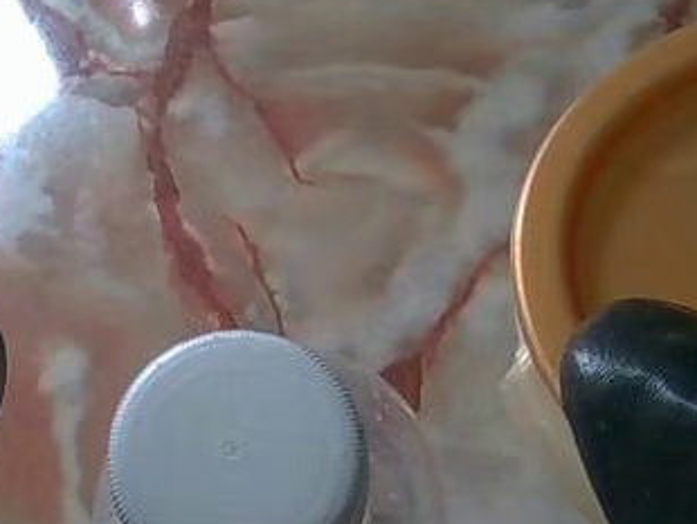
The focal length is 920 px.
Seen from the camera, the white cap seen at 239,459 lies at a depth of 3.7 in.
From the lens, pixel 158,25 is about 12.4 in away.
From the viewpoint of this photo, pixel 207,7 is 12.4 in away.
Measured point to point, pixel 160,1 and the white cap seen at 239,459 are 10.2 in apart.
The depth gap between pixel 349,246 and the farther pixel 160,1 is 2.6 in.
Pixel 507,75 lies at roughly 11.0 in from the camera.
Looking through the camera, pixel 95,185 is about 11.0 in away.
